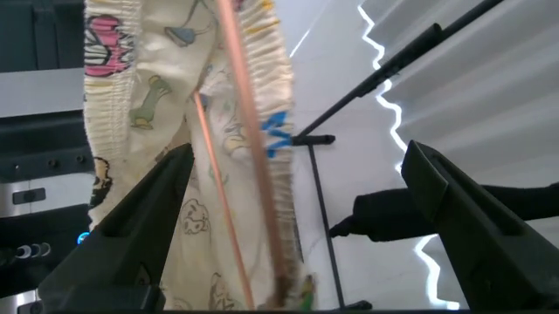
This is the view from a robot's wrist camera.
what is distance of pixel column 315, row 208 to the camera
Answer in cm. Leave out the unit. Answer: 119
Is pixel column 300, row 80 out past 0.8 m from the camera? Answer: yep
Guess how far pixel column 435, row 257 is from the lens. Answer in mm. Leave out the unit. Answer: 1297
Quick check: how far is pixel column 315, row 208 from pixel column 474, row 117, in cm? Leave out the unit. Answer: 76
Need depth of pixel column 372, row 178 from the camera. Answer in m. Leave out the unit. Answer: 1.33
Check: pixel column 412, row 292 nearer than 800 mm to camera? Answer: nope
